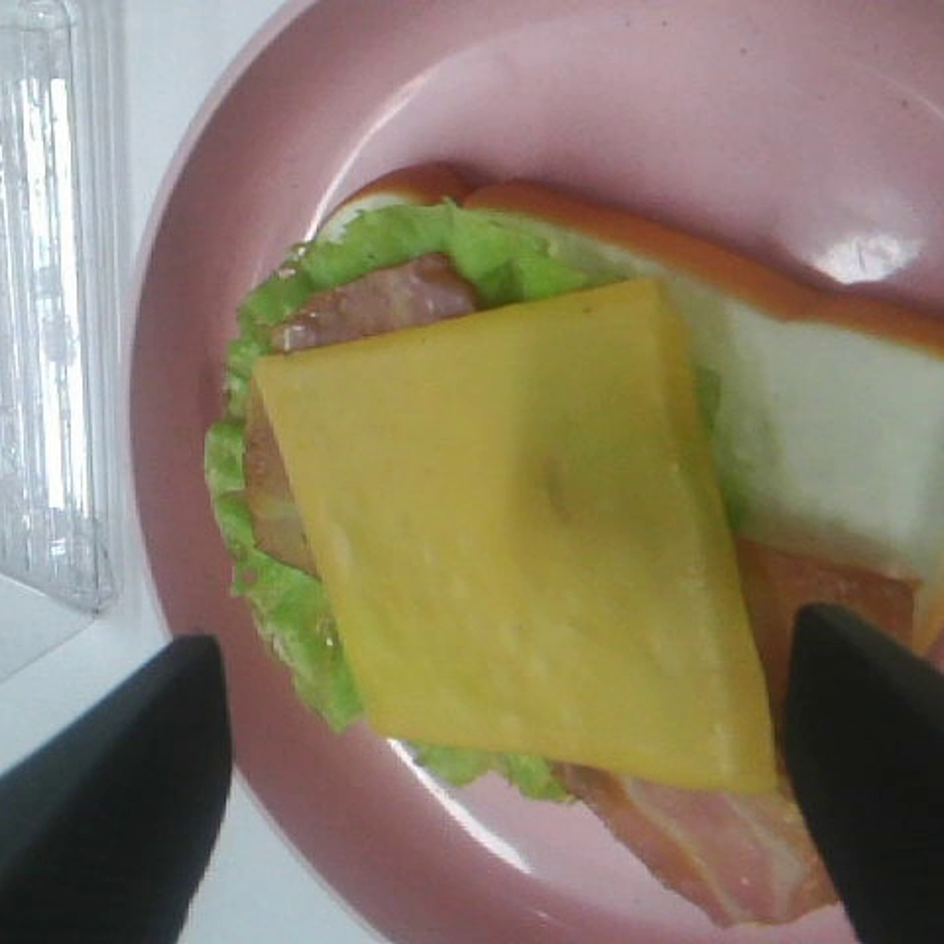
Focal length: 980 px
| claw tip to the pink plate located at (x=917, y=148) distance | 9.6cm. |
